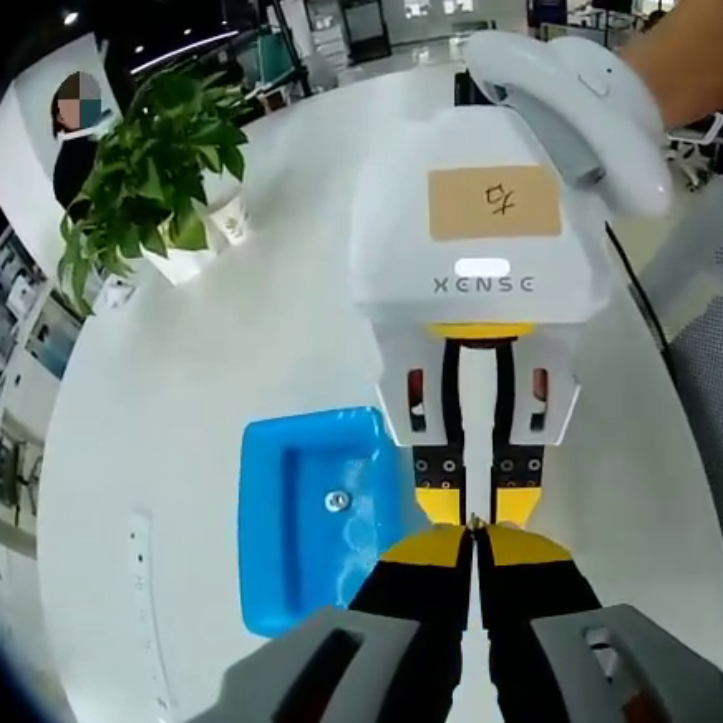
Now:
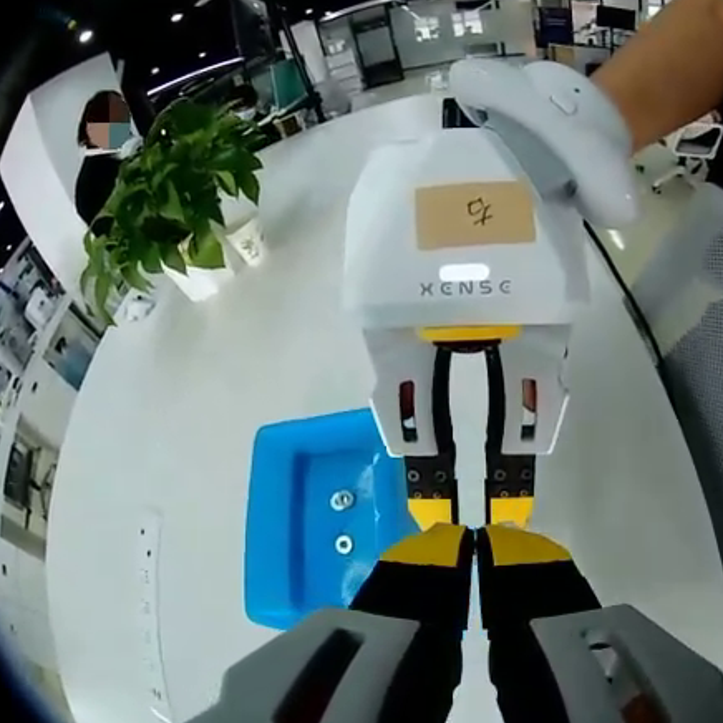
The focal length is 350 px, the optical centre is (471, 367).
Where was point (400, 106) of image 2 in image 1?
[388, 82]
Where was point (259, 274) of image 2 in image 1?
[243, 255]
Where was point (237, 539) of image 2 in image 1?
[229, 541]
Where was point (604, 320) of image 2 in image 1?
[614, 310]
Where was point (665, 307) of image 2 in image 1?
[672, 297]
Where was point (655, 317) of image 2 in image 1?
[662, 306]
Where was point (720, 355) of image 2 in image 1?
out of view
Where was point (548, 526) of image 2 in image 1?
[551, 518]
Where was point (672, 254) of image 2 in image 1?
[681, 244]
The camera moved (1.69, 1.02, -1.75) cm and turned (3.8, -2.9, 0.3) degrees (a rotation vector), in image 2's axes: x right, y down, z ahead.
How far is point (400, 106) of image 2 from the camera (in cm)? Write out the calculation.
In image 1: (388, 82)
Lens distortion: too large to triangulate
Estimated depth ≈ 107.7 cm
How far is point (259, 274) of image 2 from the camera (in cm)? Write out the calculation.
In image 1: (243, 255)
Lens distortion: too large to triangulate
Estimated depth ≈ 49.5 cm
